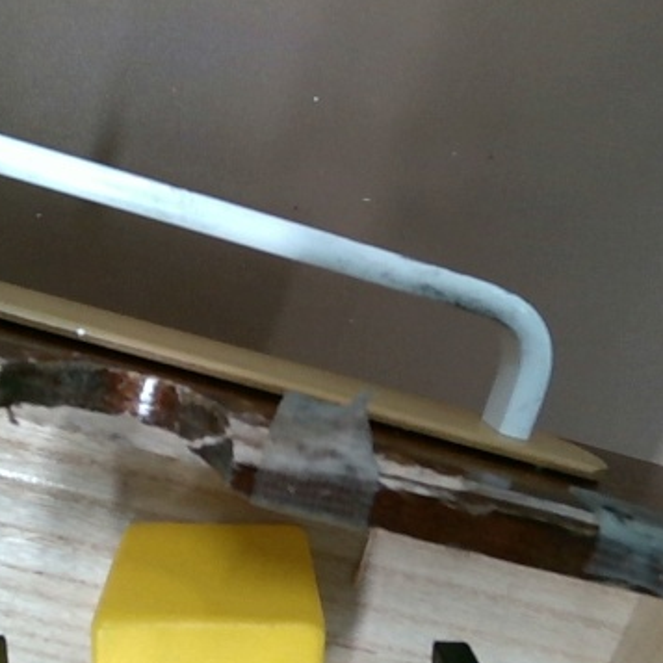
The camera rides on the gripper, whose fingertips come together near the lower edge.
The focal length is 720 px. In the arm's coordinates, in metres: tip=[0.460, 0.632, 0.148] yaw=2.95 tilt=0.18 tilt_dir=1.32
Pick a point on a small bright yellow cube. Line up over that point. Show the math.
Small bright yellow cube: pixel (208, 662)
Going straight down, the gripper lands at: (226, 658)
Gap right in the image ≈ -0.003 m
Gap up in the image ≈ 0.010 m
Image right, in the arm's axes = (cos(yaw), sin(yaw)) = (cos(2.95), sin(2.95)) = (-0.982, 0.190)
Image up, in the arm's axes = (-sin(yaw), cos(yaw)) = (-0.190, -0.982)
Move = gap right × image right + gap up × image up = -0.003 × (-0.982, 0.190) + 0.010 × (-0.190, -0.982) = (0.001, -0.010) m
Target = tip + move = (0.460, 0.632) + (0.001, -0.010) = (0.461, 0.622) m
Distance to move = √(0.001² + (-0.010)²) = 0.010 m
Lined up before moving (within 0.02 m)? 0.010 < 0.02, so yes
